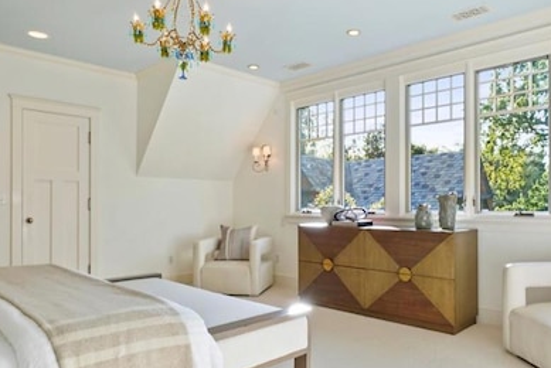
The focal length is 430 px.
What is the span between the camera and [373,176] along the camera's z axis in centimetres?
486

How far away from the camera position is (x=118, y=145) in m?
5.57

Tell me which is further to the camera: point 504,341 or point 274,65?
point 274,65

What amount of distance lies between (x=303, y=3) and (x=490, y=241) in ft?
8.71

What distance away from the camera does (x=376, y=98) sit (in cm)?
490

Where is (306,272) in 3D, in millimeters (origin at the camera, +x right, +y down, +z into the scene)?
(364, 1005, 4767)

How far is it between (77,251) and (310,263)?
2736 millimetres

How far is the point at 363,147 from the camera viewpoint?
499 centimetres

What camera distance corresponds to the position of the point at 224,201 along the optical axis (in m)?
6.53

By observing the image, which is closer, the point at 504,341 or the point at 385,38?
the point at 504,341

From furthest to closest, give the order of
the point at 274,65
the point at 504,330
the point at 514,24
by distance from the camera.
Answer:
1. the point at 274,65
2. the point at 514,24
3. the point at 504,330

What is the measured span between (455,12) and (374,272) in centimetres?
243

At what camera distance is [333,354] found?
309cm

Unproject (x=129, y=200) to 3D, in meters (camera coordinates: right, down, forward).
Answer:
(-1.82, 0.22, 5.63)

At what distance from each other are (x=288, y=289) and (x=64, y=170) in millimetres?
2977

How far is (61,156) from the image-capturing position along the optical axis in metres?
5.16

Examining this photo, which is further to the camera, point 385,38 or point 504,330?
point 385,38

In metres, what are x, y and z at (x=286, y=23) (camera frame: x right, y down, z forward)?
(0.12, -1.42, 3.90)

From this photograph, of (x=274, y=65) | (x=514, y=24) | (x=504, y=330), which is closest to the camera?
(x=504, y=330)

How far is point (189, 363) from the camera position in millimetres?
1715

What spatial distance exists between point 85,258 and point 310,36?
3.61 m

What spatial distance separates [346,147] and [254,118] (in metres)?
1.50

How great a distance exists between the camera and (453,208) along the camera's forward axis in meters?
3.77
